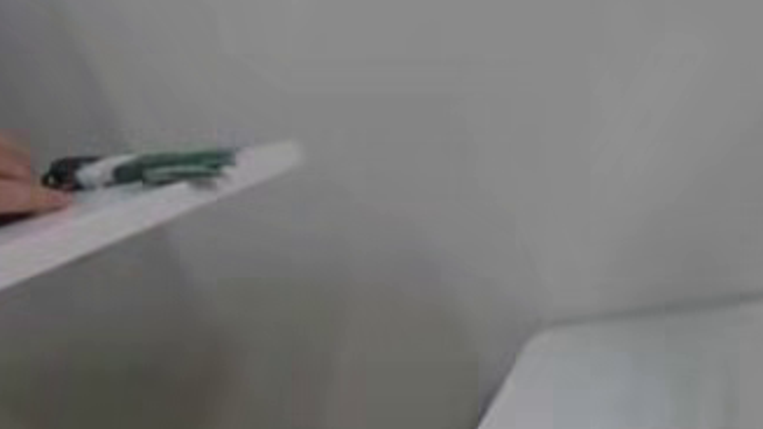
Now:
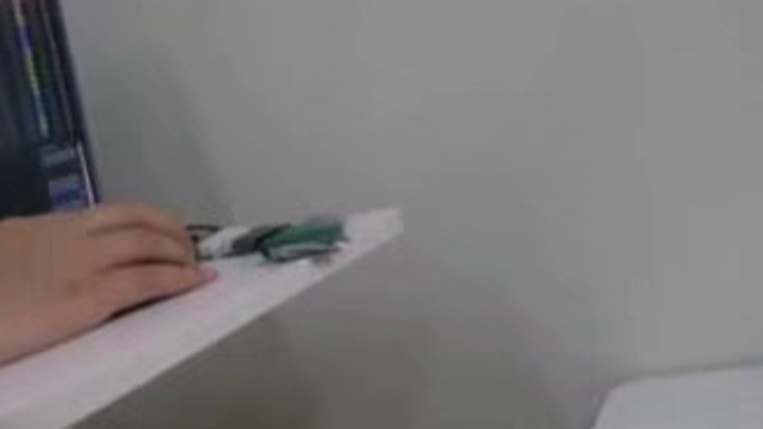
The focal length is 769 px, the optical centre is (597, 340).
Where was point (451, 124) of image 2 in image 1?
[360, 54]
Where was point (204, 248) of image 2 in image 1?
[83, 176]
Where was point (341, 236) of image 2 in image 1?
[230, 163]
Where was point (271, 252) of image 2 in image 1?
[148, 176]
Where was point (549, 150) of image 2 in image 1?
[464, 83]
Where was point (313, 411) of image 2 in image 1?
[224, 361]
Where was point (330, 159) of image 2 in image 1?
[232, 91]
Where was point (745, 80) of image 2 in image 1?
[665, 10]
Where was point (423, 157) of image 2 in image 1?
[332, 89]
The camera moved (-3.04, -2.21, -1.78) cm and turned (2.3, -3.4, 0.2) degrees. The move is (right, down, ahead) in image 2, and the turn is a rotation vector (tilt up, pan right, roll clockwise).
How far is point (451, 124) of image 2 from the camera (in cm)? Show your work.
Same point in image 1: (360, 54)
Lens distortion: small
Corrected for the turn = (360, 54) rotated by (-2.3, 3.4, -0.2) degrees = (411, 94)
Disparity in x = 411 - 451 = -40 px
Pixels from centre = 411 - 597 = -186 px
Depth = (focal length * move right - pixels from centre * move ahead) / disparity = (769 * (-3.04) - (-186) * (-1.78)) / (-40) = (-2337.76 - 331.08) / (-40) = -2668.84 / (-40) = 66.7 cm
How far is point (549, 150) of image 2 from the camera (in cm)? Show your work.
Same point in image 1: (464, 83)
Lens distortion: small
Corrected for the turn = (464, 83) rotated by (-2.3, 3.4, -0.2) degrees = (511, 119)
Disparity in x = 511 - 549 = -38 px
Pixels from centre = 511 - 597 = -86 px
Depth = (focal length * move right - pixels from centre * move ahead) / disparity = (769 * (-3.04) - (-86) * (-1.78)) / (-38) = (-2337.76 - 153.08) / (-38) = -2490.84 / (-38) = 65.5 cm
